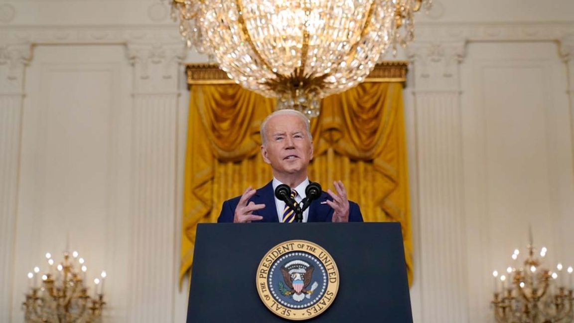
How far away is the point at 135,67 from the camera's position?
8.53 m

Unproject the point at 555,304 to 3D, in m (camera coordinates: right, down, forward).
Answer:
(2.76, 1.47, 7.69)

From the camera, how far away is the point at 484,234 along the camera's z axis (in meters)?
8.15

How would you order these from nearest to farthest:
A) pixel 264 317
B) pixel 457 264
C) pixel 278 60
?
1. pixel 264 317
2. pixel 278 60
3. pixel 457 264

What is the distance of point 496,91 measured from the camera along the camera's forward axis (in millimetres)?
8484

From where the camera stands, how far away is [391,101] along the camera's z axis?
8281mm

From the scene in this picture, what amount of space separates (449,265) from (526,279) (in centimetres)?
80

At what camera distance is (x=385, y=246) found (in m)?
2.48

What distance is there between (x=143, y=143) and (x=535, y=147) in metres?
4.38

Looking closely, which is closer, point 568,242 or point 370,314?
point 370,314

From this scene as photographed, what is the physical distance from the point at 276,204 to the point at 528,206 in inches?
215

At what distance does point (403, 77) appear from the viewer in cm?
835

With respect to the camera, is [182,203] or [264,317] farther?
[182,203]

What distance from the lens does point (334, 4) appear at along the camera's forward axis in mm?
5215

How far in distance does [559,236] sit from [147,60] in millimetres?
4972

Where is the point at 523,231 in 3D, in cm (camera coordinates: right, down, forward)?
(258, 76, 817)

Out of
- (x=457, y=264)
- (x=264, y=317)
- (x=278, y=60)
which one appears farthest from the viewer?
(x=457, y=264)

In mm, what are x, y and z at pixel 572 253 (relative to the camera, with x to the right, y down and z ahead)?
(3089, 994, 8086)

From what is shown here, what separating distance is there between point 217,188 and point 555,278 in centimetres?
375

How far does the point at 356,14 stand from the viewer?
207 inches

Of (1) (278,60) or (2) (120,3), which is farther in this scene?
(2) (120,3)

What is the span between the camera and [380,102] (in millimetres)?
8289

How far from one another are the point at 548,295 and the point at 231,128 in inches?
151
